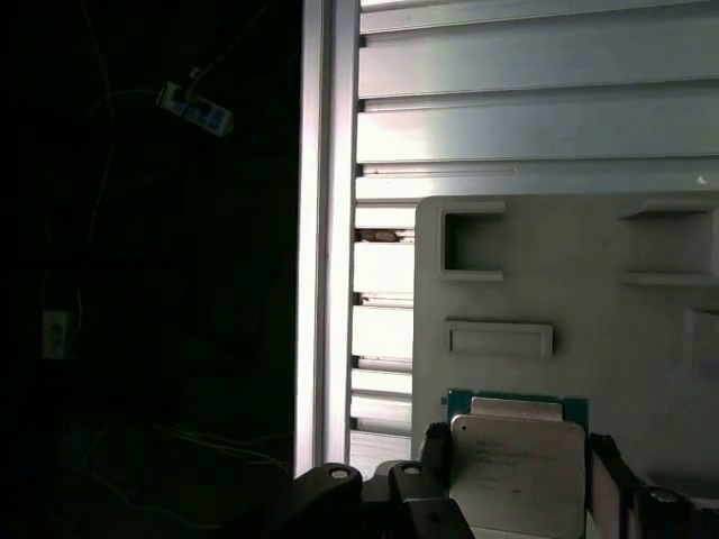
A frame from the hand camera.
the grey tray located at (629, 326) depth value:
235 millimetres.
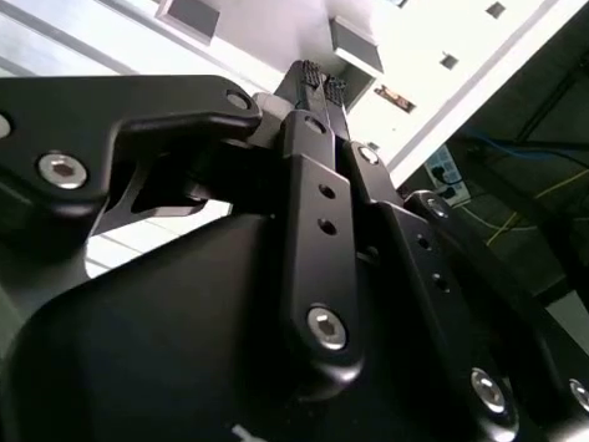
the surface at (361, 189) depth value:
125 millimetres.
